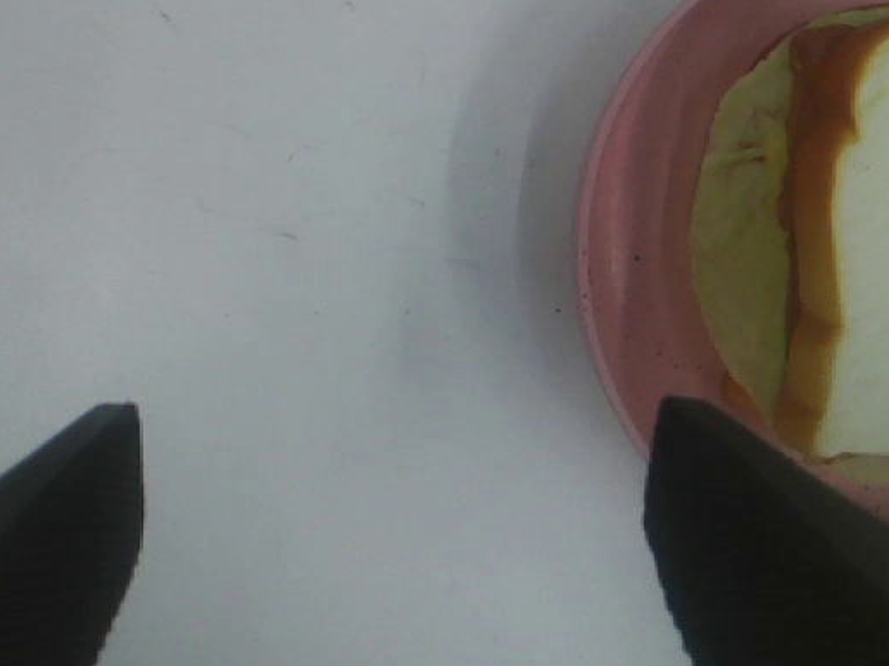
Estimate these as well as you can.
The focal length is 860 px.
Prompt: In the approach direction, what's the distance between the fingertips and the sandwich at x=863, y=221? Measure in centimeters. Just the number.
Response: 12.6

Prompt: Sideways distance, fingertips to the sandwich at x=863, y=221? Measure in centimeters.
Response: right: 13.4

